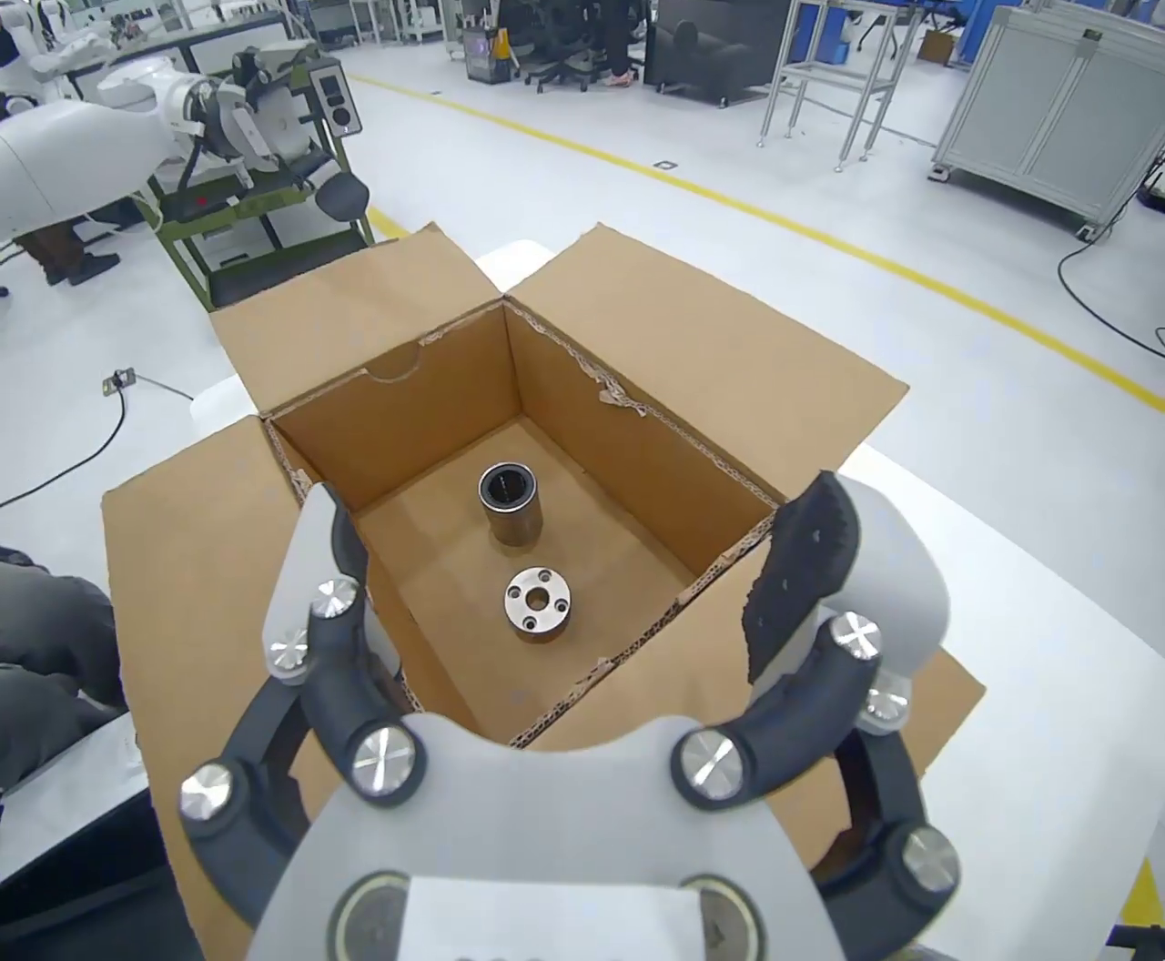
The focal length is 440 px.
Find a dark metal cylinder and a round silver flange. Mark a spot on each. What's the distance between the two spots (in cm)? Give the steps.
Dark metal cylinder: at (507, 489), depth ≈ 39.8 cm
Round silver flange: at (535, 595), depth ≈ 37.6 cm
Difference in the image plane ≈ 9.5 cm
Depth difference = 39.8 − 37.6 = 2.2 cm
Total distance = √(difference in the image plane² + depth difference²) = √(9.5² + 2.2²) = 9.8 cm
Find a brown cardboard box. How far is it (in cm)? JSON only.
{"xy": [665, 409], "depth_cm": 30.4}
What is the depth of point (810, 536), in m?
0.09
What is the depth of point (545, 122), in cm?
309.9
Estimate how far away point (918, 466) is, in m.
1.21
